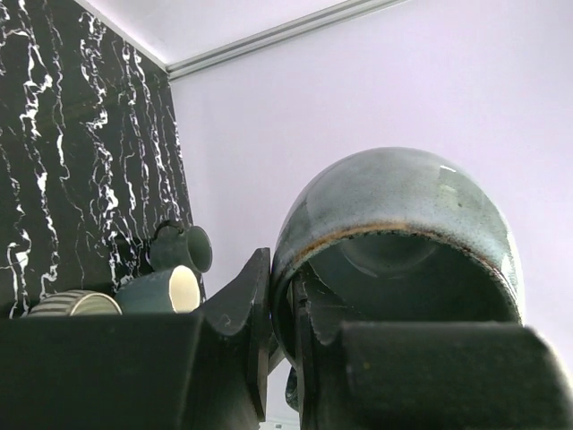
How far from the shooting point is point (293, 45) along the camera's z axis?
2.785 feet

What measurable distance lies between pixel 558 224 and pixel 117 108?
34.99 inches

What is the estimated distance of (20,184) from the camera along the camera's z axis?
1.426 ft

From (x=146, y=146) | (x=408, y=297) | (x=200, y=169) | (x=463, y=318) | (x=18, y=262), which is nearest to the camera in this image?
(x=463, y=318)

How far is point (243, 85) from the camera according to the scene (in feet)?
2.87

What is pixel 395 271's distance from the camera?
0.18 metres

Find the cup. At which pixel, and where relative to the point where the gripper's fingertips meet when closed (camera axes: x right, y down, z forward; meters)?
(394,216), offset (0.035, -0.020, -0.042)

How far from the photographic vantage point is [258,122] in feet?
2.82

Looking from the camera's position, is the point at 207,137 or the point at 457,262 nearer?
the point at 457,262

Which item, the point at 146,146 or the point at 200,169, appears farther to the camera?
the point at 200,169

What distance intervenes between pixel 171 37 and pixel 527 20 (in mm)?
777

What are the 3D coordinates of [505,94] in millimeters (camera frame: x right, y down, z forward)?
(458, -261, 727)

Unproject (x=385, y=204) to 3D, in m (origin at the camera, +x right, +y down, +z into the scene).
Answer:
(0.031, -0.004, 0.112)

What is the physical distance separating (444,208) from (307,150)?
73.0 cm

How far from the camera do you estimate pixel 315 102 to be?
82.8 cm

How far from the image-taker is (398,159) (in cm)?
13.1

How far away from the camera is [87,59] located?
601 mm

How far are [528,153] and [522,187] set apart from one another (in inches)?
2.81
